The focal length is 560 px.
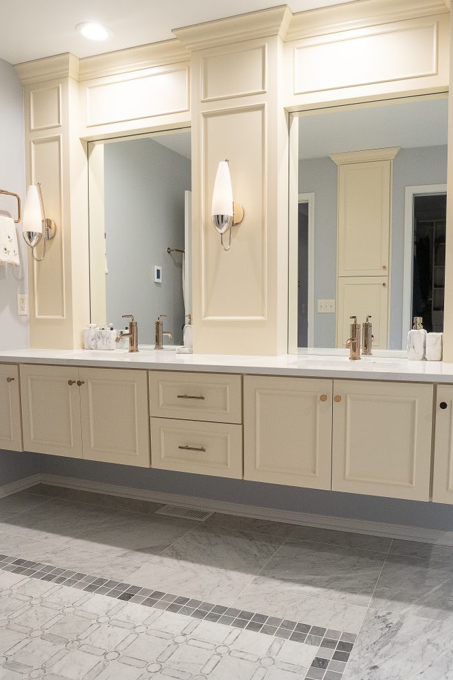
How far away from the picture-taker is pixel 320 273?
2.72 meters

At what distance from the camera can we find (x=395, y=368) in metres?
2.16

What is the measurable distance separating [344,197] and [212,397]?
3.79 ft

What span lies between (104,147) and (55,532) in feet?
6.93

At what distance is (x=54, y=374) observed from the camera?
2.81m

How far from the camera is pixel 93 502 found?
3103mm

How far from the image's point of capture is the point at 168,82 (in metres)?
2.98

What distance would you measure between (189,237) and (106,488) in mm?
1500

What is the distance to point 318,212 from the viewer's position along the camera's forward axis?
2711mm

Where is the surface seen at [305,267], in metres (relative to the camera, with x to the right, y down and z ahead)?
(0.40, -0.36, 2.75)

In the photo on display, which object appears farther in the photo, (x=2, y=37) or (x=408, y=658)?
(x=2, y=37)

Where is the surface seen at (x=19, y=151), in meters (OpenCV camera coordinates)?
(-1.17, -1.07, 3.33)

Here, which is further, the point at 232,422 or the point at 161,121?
the point at 161,121

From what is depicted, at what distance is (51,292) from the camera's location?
335cm

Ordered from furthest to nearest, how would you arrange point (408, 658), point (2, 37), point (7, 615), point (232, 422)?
point (2, 37) → point (232, 422) → point (7, 615) → point (408, 658)

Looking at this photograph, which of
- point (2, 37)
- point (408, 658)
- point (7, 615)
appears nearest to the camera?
point (408, 658)

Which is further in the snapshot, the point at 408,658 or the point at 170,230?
the point at 170,230

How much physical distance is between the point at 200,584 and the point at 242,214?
1690 millimetres

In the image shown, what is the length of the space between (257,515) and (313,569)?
0.59m

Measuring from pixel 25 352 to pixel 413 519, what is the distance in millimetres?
2190

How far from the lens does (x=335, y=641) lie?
1.73m

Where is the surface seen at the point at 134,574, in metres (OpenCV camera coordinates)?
(-0.37, 0.95, 2.25)

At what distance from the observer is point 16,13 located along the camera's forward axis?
9.01 ft
